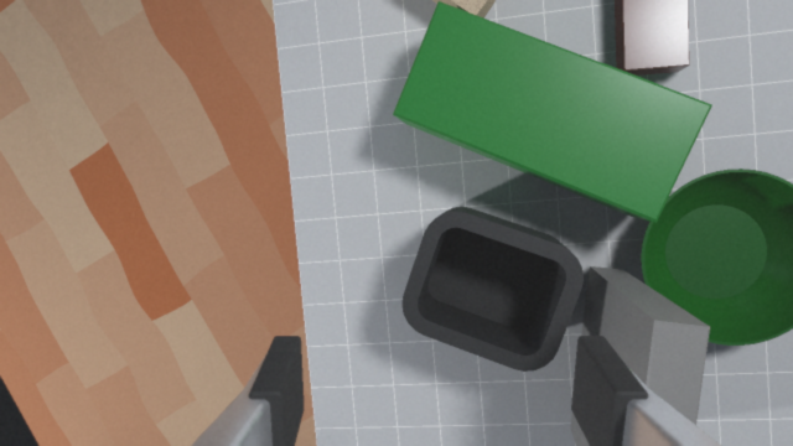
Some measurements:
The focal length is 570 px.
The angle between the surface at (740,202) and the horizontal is 45 deg.
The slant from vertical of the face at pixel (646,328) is 0 deg.
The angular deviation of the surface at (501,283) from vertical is 90 deg.
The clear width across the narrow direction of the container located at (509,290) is 5 centimetres.
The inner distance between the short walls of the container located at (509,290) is 6 centimetres.
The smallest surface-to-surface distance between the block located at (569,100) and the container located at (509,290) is 3 centimetres.
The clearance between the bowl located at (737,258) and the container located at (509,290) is 3 centimetres.
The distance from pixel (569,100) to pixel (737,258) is 13 centimetres.
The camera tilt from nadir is 10 deg.
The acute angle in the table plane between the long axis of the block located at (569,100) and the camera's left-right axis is 23 deg.
